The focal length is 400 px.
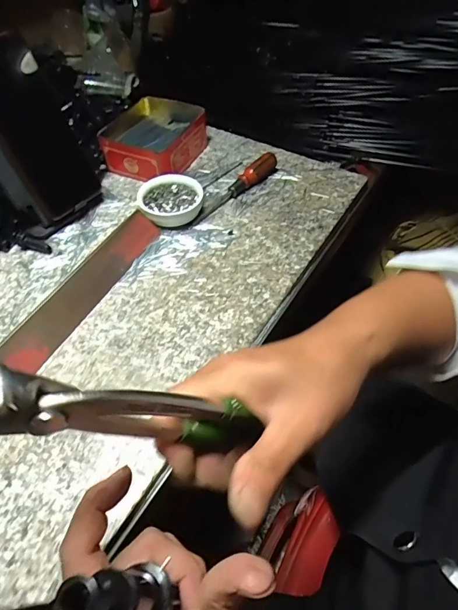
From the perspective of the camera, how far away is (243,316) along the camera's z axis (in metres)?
0.377

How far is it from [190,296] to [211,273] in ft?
0.120

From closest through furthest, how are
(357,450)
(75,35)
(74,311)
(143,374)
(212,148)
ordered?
(143,374)
(74,311)
(357,450)
(212,148)
(75,35)

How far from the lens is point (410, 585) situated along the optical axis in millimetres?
217

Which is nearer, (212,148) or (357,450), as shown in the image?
(357,450)

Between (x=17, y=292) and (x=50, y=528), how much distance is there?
0.230 metres

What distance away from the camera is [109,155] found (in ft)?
1.677

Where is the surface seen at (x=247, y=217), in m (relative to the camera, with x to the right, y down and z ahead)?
(0.022, -0.103, 0.469)

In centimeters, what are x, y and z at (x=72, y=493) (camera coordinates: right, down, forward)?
(-11.0, 13.3, 28.1)

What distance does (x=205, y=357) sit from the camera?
349 millimetres

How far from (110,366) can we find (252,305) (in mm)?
141

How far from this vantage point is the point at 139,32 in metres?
0.646

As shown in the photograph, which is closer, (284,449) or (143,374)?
(284,449)

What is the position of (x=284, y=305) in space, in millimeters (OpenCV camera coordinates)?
(55, 0, 394)

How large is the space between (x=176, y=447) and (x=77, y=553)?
61 mm

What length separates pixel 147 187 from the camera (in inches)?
18.35

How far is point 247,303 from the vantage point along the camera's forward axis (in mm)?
387

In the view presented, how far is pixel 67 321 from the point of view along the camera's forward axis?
0.369m

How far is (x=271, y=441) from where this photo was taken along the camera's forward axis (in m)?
0.188

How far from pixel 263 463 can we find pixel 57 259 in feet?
1.114

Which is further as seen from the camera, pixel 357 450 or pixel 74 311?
pixel 357 450

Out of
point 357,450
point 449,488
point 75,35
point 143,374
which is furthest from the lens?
point 75,35

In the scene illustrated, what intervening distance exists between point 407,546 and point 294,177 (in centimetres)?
42.5
